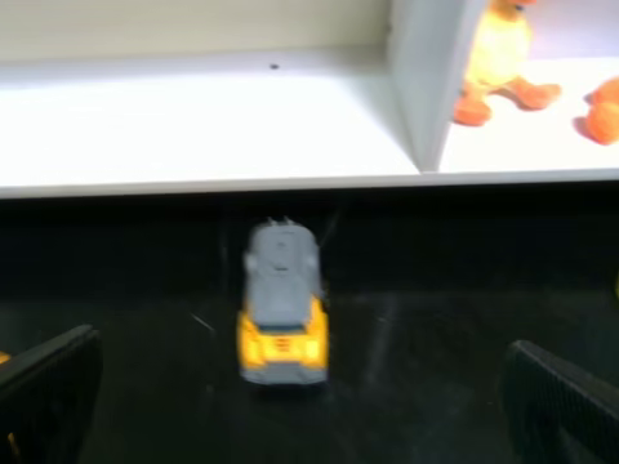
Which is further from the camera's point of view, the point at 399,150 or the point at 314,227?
the point at 314,227

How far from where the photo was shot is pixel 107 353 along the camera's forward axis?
0.307 metres

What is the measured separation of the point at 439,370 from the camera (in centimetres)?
30.5

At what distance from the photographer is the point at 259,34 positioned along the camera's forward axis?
416 millimetres

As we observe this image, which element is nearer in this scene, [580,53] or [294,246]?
[294,246]

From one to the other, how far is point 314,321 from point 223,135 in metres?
0.167

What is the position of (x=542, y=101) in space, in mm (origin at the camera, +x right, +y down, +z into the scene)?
(185, -104, 345)

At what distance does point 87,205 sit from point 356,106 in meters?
0.285

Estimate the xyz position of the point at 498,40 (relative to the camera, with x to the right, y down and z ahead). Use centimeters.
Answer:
(14.4, -14.6, 32.8)

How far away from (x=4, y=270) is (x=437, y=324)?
379mm

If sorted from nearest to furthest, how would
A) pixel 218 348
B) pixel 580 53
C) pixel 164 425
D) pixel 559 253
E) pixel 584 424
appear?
pixel 584 424
pixel 164 425
pixel 218 348
pixel 559 253
pixel 580 53

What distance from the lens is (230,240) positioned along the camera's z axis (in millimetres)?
384

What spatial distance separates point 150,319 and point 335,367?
152 mm

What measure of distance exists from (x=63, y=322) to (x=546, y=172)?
386 mm

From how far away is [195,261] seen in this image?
0.367 m

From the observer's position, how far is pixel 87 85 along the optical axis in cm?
38.7

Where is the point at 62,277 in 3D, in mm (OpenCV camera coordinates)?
(-219, 41, 354)

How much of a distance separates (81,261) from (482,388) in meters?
0.344

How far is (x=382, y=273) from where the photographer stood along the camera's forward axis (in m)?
0.361

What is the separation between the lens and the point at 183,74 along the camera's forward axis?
0.399 metres

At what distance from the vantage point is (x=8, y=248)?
1.233ft

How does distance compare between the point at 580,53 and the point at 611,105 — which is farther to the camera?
the point at 580,53

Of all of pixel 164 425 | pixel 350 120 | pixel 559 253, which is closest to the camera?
pixel 164 425
